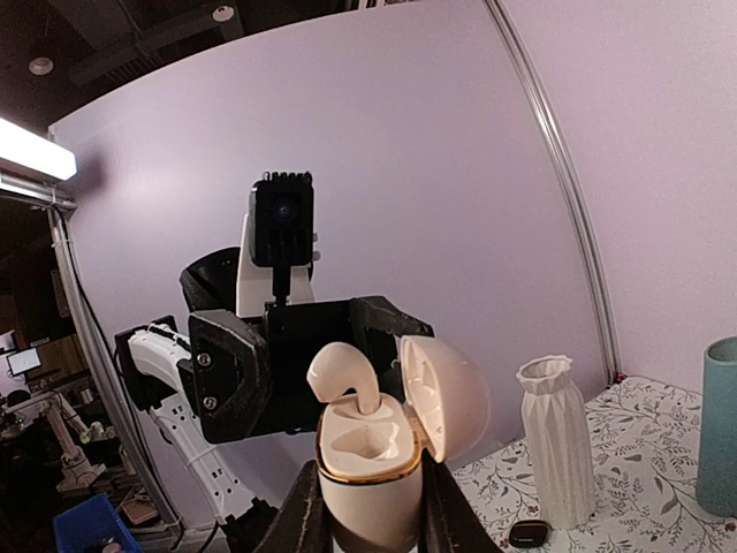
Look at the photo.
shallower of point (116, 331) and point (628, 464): Point (628, 464).
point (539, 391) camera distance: 40.7 cm.
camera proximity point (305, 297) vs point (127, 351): Point (305, 297).
